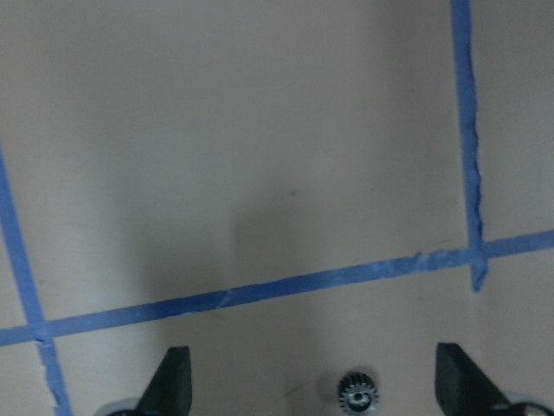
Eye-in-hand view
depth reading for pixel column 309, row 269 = 21.4 centimeters
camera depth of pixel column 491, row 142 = 20.5 centimeters
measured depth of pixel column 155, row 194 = 20.7 centimeters
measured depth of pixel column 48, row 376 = 22.2 centimeters
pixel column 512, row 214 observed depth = 21.1 centimeters
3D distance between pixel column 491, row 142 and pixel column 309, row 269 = 11.4 centimeters
